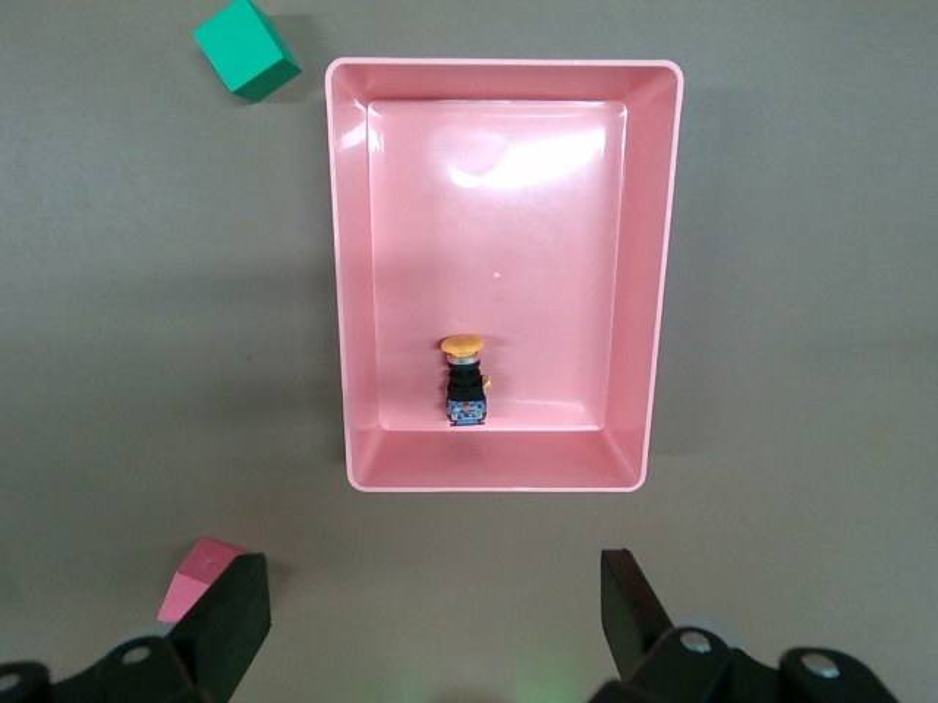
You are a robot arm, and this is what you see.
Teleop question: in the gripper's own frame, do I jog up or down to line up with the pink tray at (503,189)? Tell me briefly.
Go up.
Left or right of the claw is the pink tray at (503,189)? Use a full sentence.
Relative to the gripper, the pink tray at (503,189) is on the right.
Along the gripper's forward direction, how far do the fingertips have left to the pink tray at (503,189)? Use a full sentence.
Only counting the approach direction, the pink tray at (503,189) is forward of the fingertip plane by 35.0cm.
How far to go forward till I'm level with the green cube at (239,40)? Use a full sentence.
The gripper's remaining advance to be level with the green cube at (239,40) is 28.5cm.
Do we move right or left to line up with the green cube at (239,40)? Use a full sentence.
To bring the tool in line with the green cube at (239,40), nudge it left.
